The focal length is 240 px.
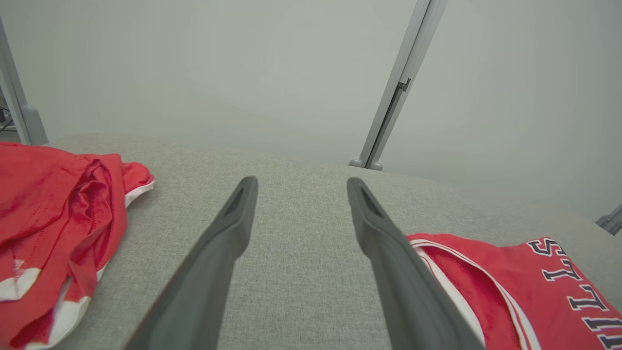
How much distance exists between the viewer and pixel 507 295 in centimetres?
20.7

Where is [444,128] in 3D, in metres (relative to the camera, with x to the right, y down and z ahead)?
(0.410, -0.124, 0.711)

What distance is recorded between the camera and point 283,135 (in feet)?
2.32

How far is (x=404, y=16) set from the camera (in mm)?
556

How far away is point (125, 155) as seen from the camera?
34.2 cm

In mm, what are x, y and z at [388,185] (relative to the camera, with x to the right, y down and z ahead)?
(137, 28, 408)

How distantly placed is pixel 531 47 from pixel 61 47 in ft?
3.97

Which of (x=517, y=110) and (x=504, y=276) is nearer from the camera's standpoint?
(x=504, y=276)

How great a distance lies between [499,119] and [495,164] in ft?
0.55

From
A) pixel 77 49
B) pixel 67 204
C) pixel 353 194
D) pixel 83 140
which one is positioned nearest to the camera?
pixel 353 194

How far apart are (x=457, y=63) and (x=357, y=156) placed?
0.37 m

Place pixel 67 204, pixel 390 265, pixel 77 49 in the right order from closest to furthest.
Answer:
pixel 390 265 → pixel 67 204 → pixel 77 49

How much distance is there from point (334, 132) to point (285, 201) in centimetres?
43.9

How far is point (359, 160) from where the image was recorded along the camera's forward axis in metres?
0.76

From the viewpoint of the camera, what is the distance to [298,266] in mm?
229

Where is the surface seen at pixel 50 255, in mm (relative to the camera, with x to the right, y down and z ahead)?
(-206, 69, 177)

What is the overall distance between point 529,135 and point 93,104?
4.297 ft

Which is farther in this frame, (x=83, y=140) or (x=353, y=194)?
(x=83, y=140)

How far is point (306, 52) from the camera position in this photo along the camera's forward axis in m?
0.59

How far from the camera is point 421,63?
2.012 feet

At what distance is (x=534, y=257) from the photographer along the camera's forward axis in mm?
251

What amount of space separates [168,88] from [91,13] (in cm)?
22.8

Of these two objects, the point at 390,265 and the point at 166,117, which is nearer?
the point at 390,265
